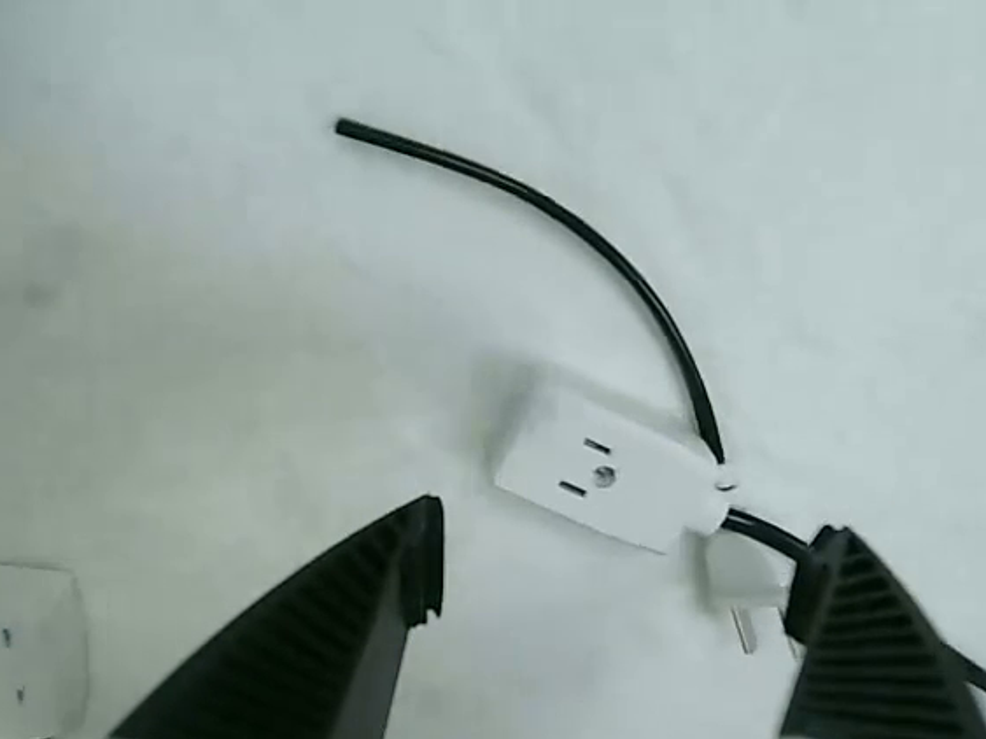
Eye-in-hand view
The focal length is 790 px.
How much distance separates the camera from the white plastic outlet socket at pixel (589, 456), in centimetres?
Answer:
18.7 centimetres
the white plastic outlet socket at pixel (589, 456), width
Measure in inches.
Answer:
1.2 inches
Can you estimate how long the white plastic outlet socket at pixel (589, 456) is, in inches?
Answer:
2.2 inches
